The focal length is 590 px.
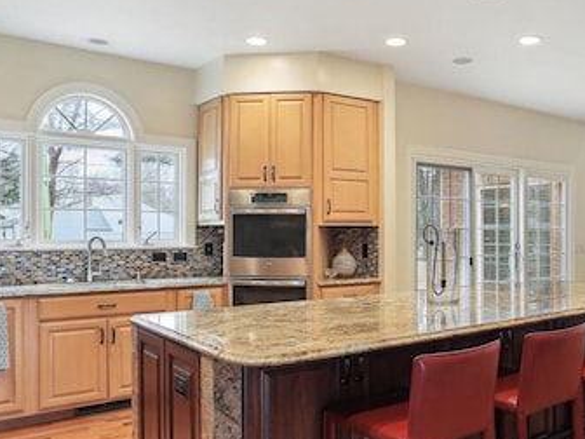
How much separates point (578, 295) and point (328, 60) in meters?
2.75

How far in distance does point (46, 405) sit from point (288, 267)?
188cm

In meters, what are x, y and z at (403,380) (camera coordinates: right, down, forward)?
(0.48, 0.70, 2.47)

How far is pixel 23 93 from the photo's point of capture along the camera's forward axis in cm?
479

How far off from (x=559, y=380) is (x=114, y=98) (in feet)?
13.6

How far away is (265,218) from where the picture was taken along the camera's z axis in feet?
16.0

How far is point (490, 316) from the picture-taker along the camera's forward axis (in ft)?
7.90

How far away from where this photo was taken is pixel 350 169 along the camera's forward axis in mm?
4884

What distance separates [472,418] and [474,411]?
0.03 metres

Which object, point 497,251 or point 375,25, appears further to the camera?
point 497,251

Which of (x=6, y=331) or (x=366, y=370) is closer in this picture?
(x=366, y=370)

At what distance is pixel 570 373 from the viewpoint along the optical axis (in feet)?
7.40

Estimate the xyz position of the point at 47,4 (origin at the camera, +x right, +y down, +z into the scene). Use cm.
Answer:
(-149, -134, 406)

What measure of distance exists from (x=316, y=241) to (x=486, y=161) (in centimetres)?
251

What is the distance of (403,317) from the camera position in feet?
8.13

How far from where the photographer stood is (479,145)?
609cm

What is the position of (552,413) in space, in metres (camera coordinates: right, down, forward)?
(1.45, 1.08, 3.04)

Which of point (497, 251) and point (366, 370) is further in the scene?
point (497, 251)

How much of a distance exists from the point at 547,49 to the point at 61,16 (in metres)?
3.51

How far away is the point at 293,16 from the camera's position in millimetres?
4021

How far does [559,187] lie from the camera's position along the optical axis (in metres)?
6.94

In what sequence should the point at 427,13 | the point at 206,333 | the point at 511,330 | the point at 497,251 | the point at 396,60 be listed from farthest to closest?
the point at 497,251
the point at 396,60
the point at 427,13
the point at 511,330
the point at 206,333

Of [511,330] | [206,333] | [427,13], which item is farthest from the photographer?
[427,13]
